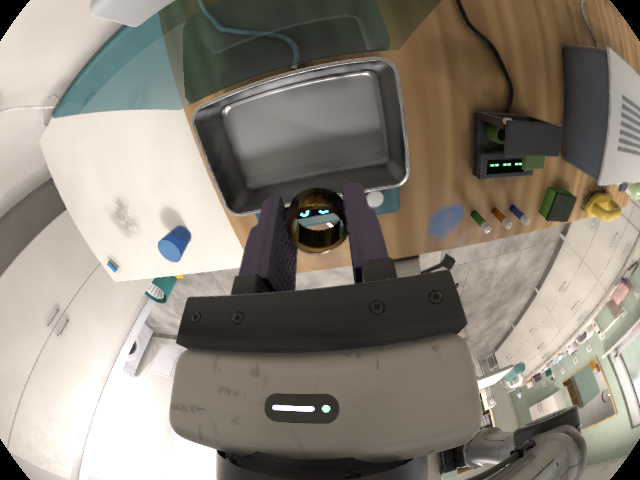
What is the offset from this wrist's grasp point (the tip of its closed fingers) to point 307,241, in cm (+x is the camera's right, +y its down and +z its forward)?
(-0.6, 1.5, 0.3)

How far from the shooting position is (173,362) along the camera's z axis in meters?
2.153

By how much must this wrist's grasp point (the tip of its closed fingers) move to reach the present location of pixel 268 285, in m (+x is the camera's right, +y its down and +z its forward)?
(-0.019, 0.033, -0.042)

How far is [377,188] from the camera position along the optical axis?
0.185 m

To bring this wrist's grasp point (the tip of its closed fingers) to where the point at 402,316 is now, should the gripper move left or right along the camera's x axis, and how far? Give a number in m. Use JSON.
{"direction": "right", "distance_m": 0.024}

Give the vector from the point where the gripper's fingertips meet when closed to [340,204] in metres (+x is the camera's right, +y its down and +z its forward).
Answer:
(0.012, -0.004, -0.014)

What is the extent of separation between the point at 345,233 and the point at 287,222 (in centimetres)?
3.2

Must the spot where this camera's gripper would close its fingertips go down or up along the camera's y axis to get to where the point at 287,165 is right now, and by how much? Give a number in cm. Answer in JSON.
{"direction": "up", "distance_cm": 6.5}

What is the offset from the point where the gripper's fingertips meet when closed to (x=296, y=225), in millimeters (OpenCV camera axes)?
(-13, 6, 3)

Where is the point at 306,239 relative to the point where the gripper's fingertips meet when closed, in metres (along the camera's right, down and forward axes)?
(-0.007, 0.014, 0.003)

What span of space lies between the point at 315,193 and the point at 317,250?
3.5 centimetres

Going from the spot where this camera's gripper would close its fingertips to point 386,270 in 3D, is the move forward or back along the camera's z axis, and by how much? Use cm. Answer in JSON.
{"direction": "back", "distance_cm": 5.6}

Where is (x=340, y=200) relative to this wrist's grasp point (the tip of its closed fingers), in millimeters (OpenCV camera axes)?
(12, -7, -11)

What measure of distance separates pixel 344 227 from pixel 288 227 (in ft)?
0.098

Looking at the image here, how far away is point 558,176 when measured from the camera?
248 millimetres

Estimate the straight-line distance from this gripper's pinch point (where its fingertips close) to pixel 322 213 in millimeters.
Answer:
151

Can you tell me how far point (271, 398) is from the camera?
0.047m

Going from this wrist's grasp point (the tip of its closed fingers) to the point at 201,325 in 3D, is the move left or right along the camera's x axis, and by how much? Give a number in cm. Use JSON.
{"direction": "left", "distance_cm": 3.9}

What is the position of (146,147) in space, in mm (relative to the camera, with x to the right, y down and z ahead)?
(-321, -171, 310)

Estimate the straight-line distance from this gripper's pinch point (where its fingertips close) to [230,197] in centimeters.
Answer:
11.7
